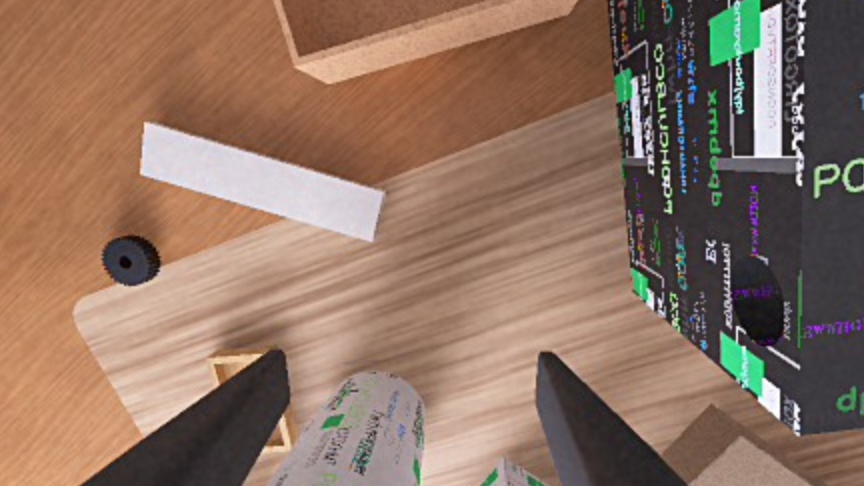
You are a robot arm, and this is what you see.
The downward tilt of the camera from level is 78 degrees.
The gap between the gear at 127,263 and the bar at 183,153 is 0.04 metres.
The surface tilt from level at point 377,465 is 89 degrees.
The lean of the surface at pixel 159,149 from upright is 90 degrees.
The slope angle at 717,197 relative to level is 90 degrees.
